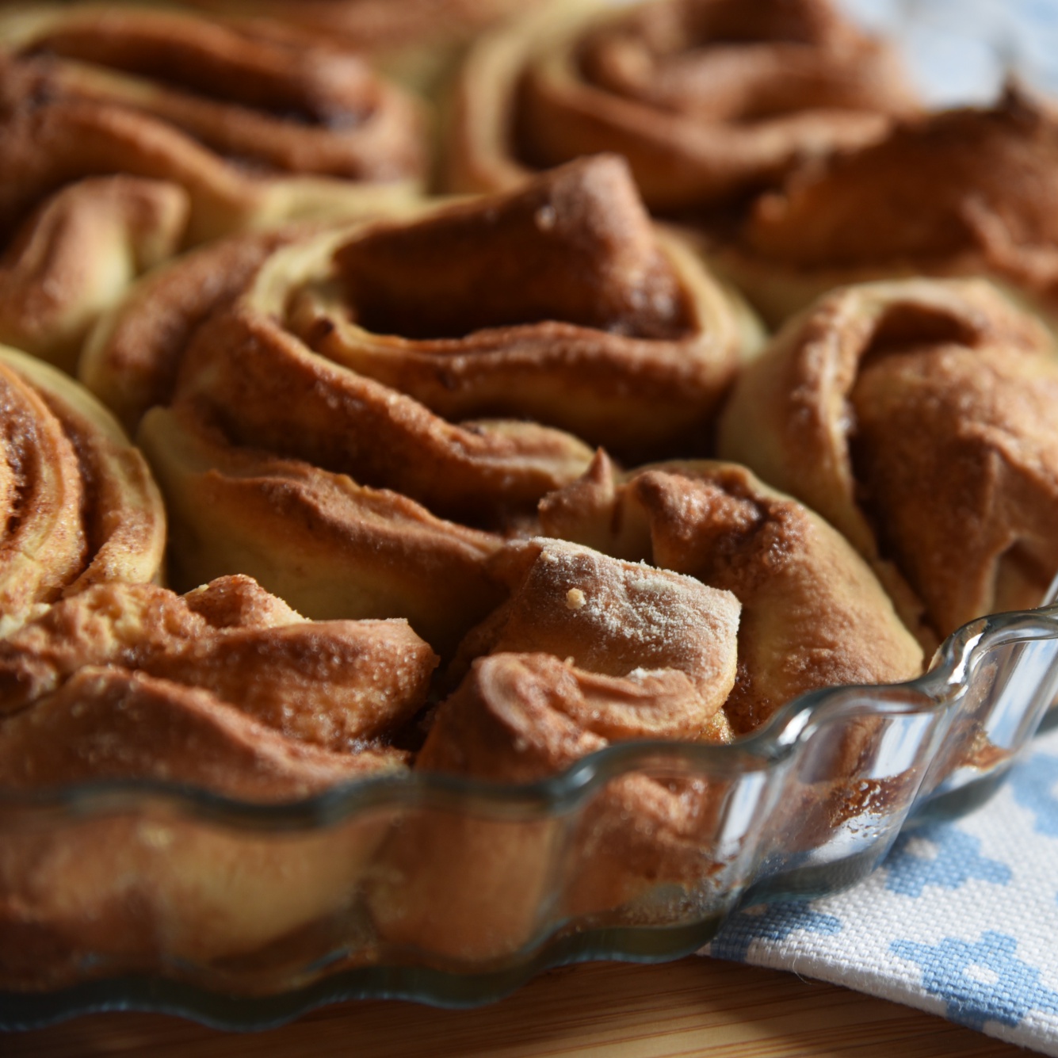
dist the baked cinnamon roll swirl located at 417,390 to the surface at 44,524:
4.8 cm.
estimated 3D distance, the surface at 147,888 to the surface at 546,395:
8.3 cm.
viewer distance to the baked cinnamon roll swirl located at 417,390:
26.5 cm.
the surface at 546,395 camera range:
27.0 cm.
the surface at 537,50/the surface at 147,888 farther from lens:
The surface at 537,50.
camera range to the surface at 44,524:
24.1 cm.
